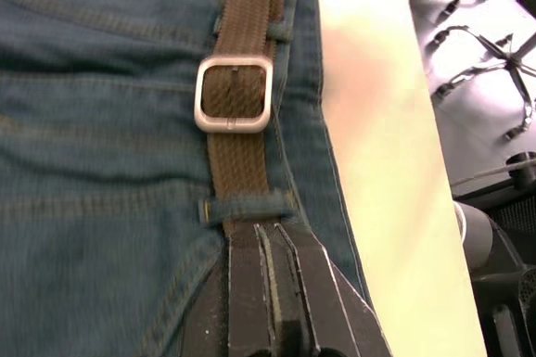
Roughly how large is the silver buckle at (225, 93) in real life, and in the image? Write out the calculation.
Actual size ≈ 3.8 cm
Edge pixels: (194, 92), (270, 95)
Apparent size = √((270 - 194)² + (95 - 92)²) = 76 px
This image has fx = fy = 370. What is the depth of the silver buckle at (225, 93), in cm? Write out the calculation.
Depth = focal length × actual size / apparent size = 370 × 3.8 / 76 = 18.5 cm
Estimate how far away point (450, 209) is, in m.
0.228
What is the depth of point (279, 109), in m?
0.204
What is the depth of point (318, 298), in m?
0.064
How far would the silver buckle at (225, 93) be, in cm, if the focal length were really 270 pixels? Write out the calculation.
Depth = focal length × actual size / apparent size = 270 × 3.8 / 76 = 13.5 cm
